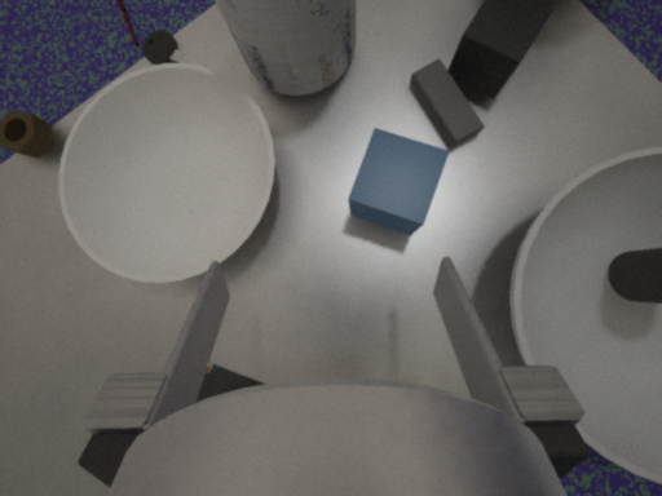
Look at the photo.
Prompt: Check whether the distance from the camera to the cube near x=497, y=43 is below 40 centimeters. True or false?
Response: True

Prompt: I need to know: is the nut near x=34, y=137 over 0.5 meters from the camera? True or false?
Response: False

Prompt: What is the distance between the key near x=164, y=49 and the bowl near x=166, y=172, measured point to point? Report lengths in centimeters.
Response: Looks like 8.8 centimeters.

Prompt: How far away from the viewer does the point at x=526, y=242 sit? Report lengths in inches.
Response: Roughly 5.6 inches.

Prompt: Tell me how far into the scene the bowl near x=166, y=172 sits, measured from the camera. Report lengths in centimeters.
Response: That's 20.6 centimeters.

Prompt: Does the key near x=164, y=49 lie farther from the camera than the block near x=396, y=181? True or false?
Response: True

